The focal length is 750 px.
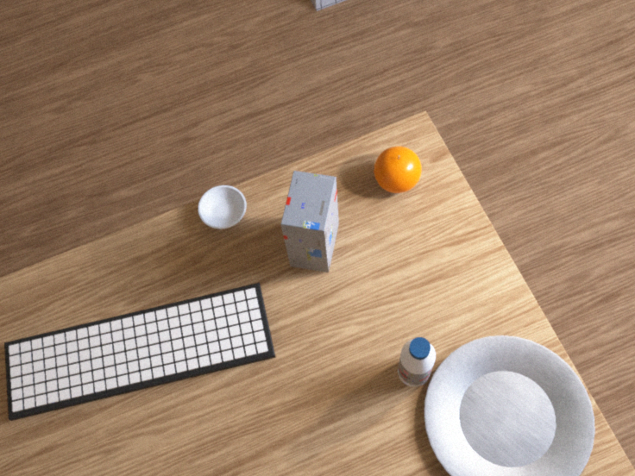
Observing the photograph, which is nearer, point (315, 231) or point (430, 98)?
point (315, 231)

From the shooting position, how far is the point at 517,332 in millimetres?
1209

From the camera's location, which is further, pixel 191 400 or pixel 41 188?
pixel 41 188

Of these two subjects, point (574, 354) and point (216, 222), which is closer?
point (216, 222)

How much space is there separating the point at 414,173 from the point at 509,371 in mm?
358

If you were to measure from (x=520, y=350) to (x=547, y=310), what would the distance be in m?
0.980

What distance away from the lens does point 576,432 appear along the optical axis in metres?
1.129

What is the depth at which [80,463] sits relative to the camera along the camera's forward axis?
116.0 cm

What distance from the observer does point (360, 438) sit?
3.786ft

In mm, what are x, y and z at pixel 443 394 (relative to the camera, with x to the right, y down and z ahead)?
(196, 243, 1163)

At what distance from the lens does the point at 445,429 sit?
1.142 metres

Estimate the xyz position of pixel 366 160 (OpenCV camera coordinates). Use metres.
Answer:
(0.088, -0.140, 1.352)

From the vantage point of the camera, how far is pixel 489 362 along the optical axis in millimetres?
1183

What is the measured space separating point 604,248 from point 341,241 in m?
1.184

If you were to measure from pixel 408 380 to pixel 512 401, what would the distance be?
0.539 ft

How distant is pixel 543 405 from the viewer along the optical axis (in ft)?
3.792

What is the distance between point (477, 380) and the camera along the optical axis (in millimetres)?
1177
